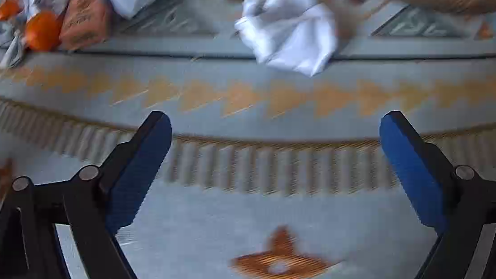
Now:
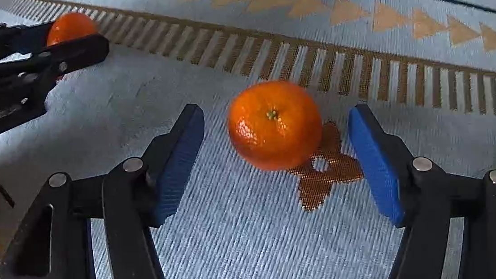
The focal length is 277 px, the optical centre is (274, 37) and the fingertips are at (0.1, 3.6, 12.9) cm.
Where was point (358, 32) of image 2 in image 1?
[300, 121]
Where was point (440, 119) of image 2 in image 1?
[398, 199]
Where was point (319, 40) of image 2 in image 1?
[260, 136]
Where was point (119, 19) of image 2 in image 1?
[57, 124]
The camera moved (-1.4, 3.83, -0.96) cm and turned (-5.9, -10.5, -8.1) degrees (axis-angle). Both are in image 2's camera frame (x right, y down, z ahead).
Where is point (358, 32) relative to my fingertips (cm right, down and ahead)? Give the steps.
In image 1: (300, 121)
Lens distortion: small
Corrected for the turn = (300, 121) rotated by (5.9, 10.5, 8.1) degrees = (341, 99)
Shift in y = 99 - 32 = 67 px
Pixels from centre = 99 - 37 = 62 px
Depth = (focal length * move down - pixels from centre * move ahead) / shift = (277 * 3.83 - 62 * (-0.96)) / 67 = (1060.91 - (-59.52)) / 67 = 1120.43 / 67 = 16.7 cm
Right of the camera = (x - centre x) * depth / focal length = (358 - 274) * 16.7 / 277 = 5.1 cm
Down from the camera = (y - centre y) * depth / focal length = (32 - 37) * 16.7 / 277 = -0.3 cm
From the fingertips = (right, down, depth) - fingertips = (5.1, -0.3, 16.7) - (0.1, 3.6, 12.9) = (5.0, -3.9, 3.8) cm
Between the fingers? no
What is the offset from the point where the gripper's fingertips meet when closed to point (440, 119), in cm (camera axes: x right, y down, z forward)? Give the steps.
In image 1: (398, 199)
Lens distortion: too large to triangulate
Depth by eye ≈ 11.9 cm
Right of the camera ≈ 8.6 cm
Down from the camera ≈ 4.3 cm
From the fingertips = (right, down, depth) - fingertips = (8.6, 4.3, 11.9) - (0.1, 3.6, 12.9) = (8.5, 0.7, -1.0) cm
Between the fingers? no
